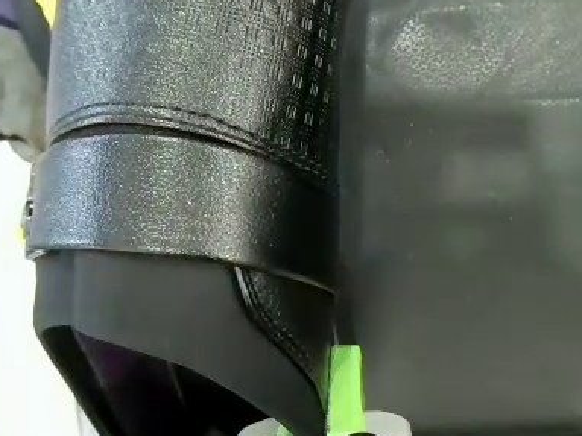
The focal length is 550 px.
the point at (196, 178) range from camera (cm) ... 9.0
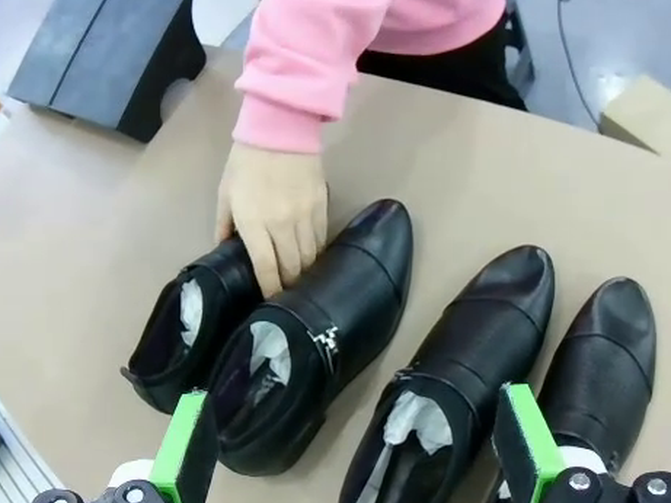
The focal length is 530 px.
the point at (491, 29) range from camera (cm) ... 74.9
